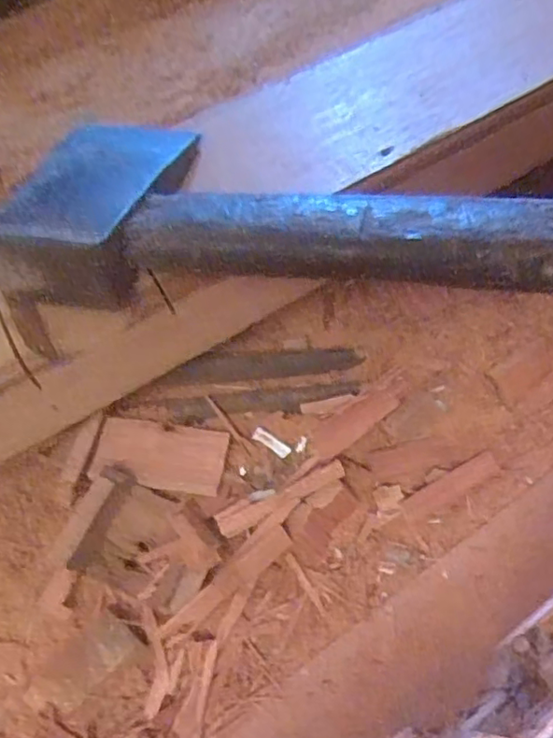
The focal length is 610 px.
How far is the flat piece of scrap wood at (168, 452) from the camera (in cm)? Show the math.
Edge pixels: (97, 446), (224, 466)
True span ≈ 6.2 cm
Span in pixels = sqrt((224 - 97)^2 + (466 - 446)^2) = 129 px
Depth = focal length * true span / span in pixels = 610 * 6.2 / 129 = 29.3 cm
